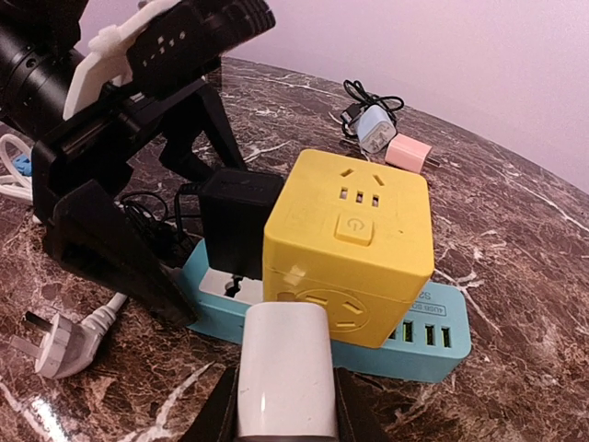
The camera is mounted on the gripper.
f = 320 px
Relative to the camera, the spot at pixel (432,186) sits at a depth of 306 millimetres.
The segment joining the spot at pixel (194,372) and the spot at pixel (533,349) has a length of 220 millimetres.
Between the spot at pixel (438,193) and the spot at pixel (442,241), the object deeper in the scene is the spot at pixel (438,193).
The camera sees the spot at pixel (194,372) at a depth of 148 millimetres.
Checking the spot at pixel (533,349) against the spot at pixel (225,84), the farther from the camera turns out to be the spot at pixel (225,84).
